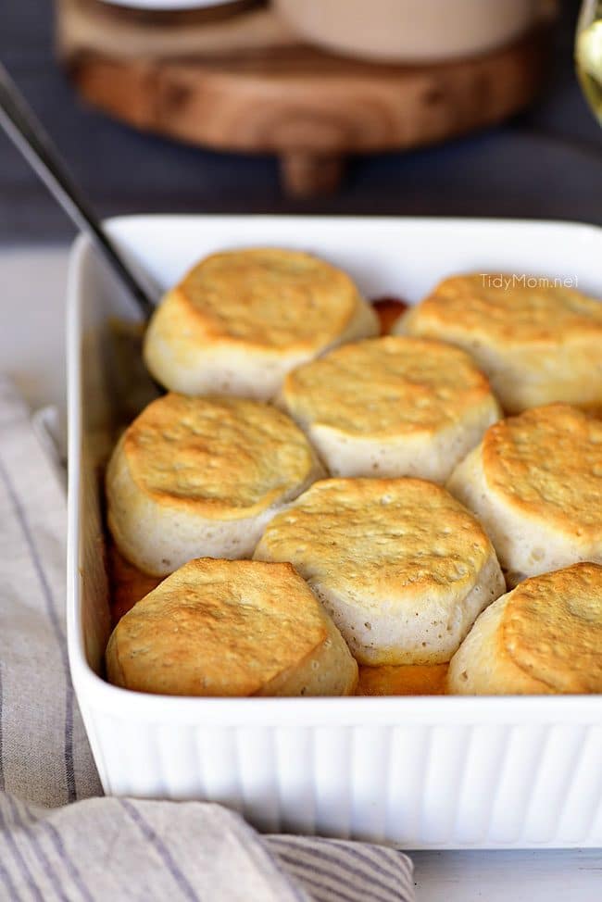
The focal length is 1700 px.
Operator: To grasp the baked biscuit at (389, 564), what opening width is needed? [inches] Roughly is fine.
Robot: 3
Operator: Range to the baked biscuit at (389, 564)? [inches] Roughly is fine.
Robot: 20
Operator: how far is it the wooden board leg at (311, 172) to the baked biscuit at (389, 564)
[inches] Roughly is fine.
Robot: 14
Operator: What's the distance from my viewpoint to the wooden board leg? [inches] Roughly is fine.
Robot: 32
